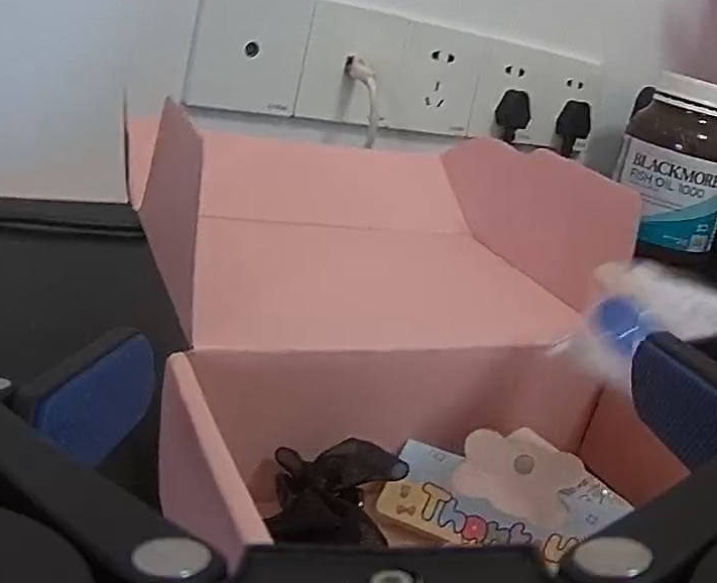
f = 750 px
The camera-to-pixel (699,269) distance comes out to 0.576 m.
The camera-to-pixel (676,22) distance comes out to 0.751 m.
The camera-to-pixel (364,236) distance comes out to 0.336 m.
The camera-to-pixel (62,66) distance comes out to 0.447 m.
